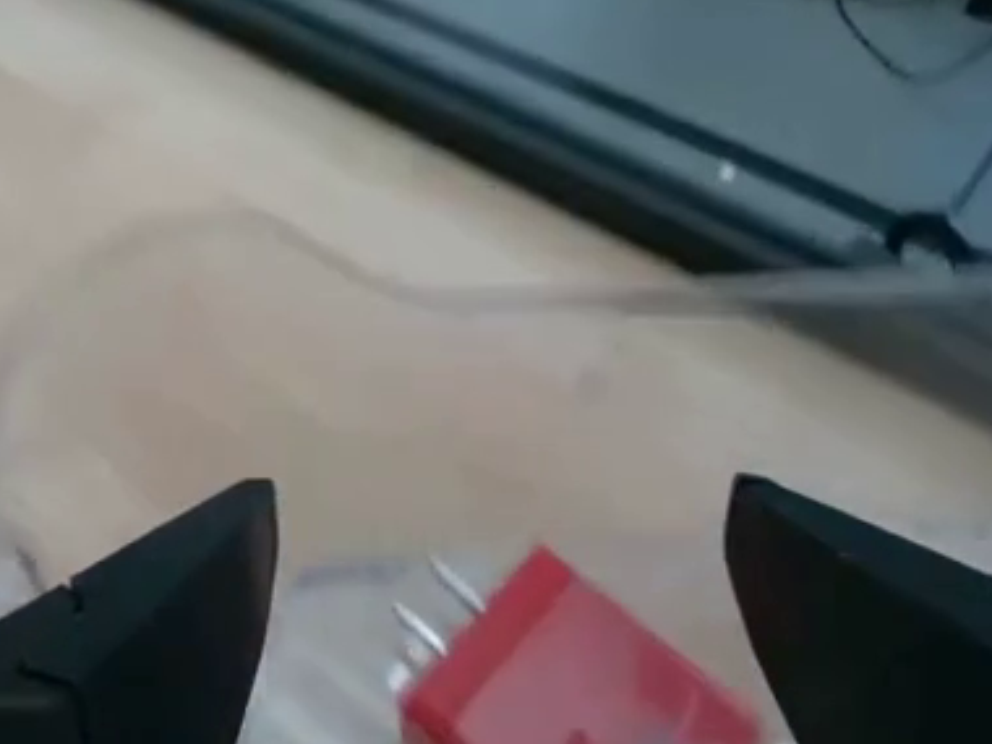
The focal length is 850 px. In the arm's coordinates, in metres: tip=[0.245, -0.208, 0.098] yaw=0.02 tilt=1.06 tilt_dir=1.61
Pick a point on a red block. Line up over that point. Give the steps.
Red block: at (575, 690)
Where the gripper would land: (484, 689)
Offset right in the picture ≈ 0.017 m
Offset up in the picture ≈ 0.000 m
Picture right, in the arm's axes = (cos(yaw), sin(yaw)) = (cos(0.02), sin(0.02)) = (1.000, 0.020)
Picture up, in the arm's axes = (-sin(yaw), cos(yaw)) = (-0.020, 1.000)
Move = offset right · picture right + offset up · picture up = 0.017 · (1.000, 0.020) + 0.000 · (-0.020, 1.000) = (0.017, 0.000) m
Target = tip + move = (0.245, -0.208) + (0.017, 0.000) = (0.262, -0.208) m
Length of the move = √(0.017² + 0.000²) = 0.017 m
Lined up before the move (within 0.02 m)? 0.017 < 0.02, so yes
